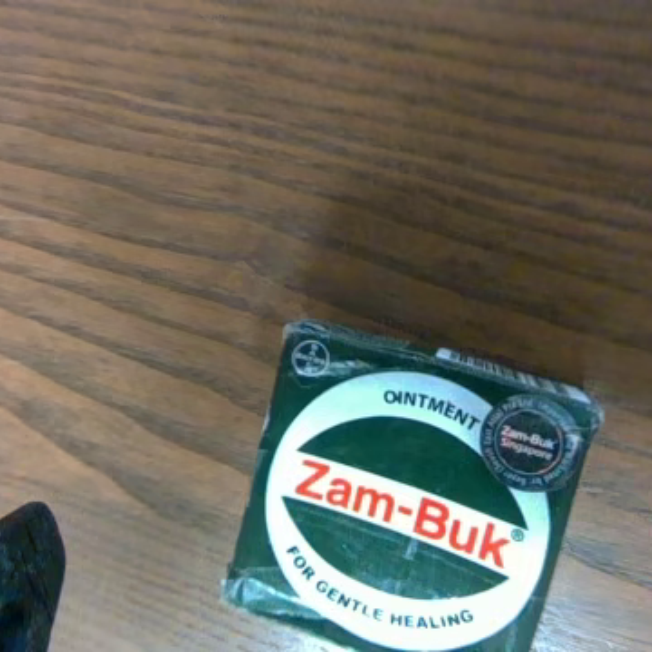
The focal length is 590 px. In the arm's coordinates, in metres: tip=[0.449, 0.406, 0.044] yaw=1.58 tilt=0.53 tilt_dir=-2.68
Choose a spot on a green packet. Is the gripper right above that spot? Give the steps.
Green packet: pixel (426, 442)
Where the gripper would land: (367, 502)
Offset right in the image ≈ 0.012 m
Offset up in the image ≈ 0.013 m
Image right, in the arm's axes = (cos(yaw), sin(yaw)) = (cos(1.58), sin(1.58)) = (-0.009, 1.000)
Image up, in the arm's axes = (-sin(yaw), cos(yaw)) = (-1.000, -0.009)
Move = offset right × image right + offset up × image up = 0.012 × (-0.009, 1.000) + 0.013 × (-1.000, -0.009) = (-0.013, 0.012) m
Target = tip + move = (0.449, 0.406) + (-0.013, 0.012) = (0.436, 0.418) m
Length of the move = √((-0.013)² + 0.012²) = 0.018 m
Lined up (within 0.02 m)? 0.018 < 0.02, so yes
